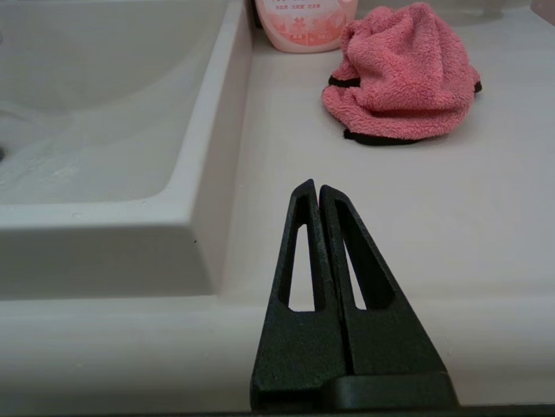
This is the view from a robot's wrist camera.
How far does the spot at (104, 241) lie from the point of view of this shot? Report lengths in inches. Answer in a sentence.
The spot at (104, 241) appears at a camera distance of 7.2 inches.
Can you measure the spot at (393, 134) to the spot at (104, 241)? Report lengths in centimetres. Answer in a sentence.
The spot at (393, 134) and the spot at (104, 241) sit about 21.3 centimetres from each other.
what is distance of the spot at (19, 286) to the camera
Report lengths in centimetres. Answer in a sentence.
In this image, the depth of the spot at (19, 286) is roughly 20.4 centimetres.
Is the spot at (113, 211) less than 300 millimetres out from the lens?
yes
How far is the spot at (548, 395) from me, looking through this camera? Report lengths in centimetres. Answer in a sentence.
The spot at (548, 395) sits 19.0 centimetres from the camera.
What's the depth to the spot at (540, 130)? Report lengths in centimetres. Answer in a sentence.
Relative to the camera, the spot at (540, 130) sits at a depth of 29.6 centimetres.
